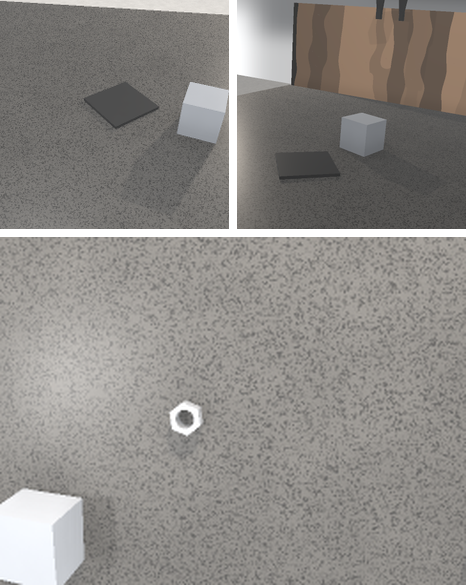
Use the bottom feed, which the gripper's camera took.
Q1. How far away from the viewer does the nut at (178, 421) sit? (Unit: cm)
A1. About 34.1 cm

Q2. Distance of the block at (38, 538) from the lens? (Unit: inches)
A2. About 12.6 in

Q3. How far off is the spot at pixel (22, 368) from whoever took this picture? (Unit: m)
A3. About 0.356 m

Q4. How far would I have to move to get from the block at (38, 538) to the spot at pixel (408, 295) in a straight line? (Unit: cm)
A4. About 29.1 cm

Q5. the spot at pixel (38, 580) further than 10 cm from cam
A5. Yes

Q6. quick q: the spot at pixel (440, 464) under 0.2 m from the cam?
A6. No

